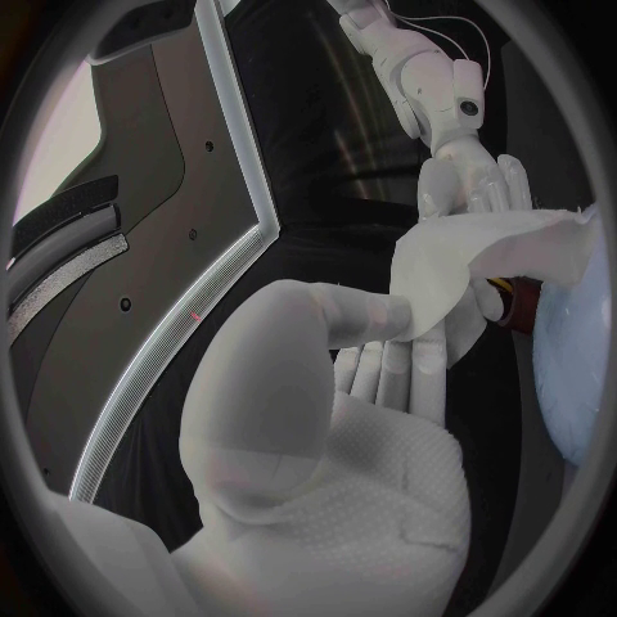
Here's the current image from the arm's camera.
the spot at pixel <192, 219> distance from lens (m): 1.014
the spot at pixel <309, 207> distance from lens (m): 1.391
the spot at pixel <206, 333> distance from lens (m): 1.130
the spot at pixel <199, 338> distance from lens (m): 1.117
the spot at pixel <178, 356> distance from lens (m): 1.074
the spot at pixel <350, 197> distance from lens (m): 1.140
